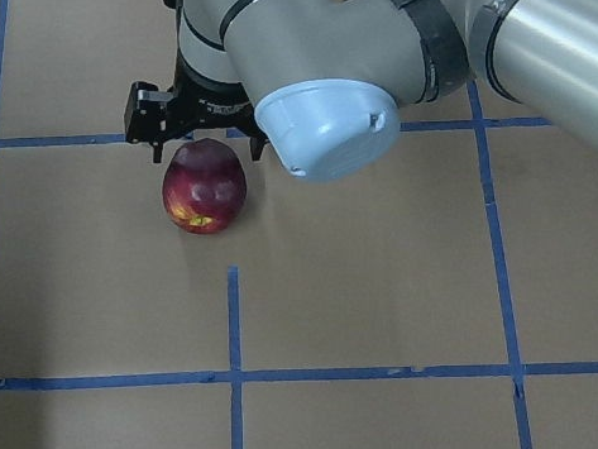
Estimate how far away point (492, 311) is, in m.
0.80
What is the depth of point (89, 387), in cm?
79.0
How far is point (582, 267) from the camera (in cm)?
80.8
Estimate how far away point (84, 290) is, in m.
0.83
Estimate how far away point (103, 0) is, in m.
0.95
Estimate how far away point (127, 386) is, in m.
0.79
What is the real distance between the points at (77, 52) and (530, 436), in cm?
56.9
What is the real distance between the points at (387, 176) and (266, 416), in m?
0.26
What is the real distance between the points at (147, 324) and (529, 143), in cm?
40.8
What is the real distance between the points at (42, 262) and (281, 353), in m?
0.24
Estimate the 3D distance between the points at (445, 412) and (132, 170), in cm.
36.6
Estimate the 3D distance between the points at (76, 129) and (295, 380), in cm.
33.0
